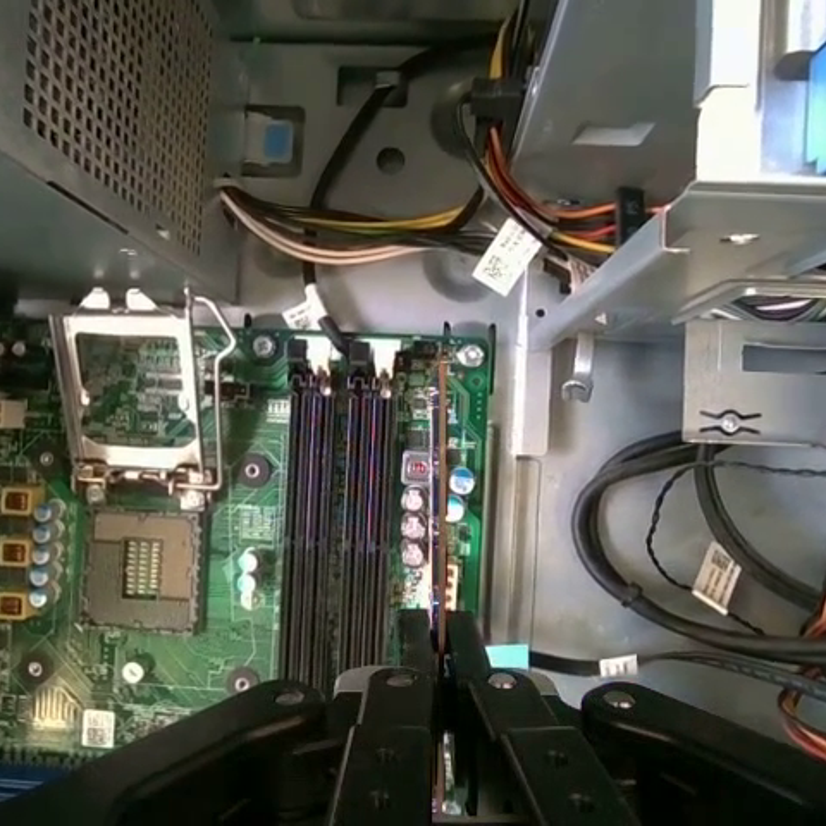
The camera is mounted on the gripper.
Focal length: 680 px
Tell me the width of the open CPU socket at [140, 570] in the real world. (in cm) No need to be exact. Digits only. 4
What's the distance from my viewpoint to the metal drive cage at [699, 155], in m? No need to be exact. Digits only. 0.09
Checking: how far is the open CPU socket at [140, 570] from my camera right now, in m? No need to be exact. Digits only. 0.24
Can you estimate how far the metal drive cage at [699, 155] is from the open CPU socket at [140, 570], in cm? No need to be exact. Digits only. 22
